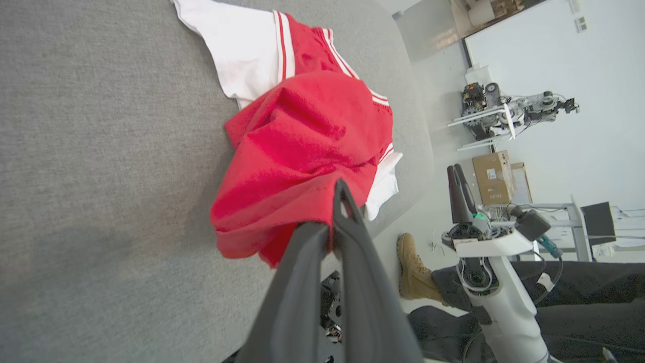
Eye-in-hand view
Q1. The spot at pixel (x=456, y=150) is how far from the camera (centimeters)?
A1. 270.8

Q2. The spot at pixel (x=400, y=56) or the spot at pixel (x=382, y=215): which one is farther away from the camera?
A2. spot at pixel (x=400, y=56)

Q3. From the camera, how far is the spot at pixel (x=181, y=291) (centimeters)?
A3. 18.7

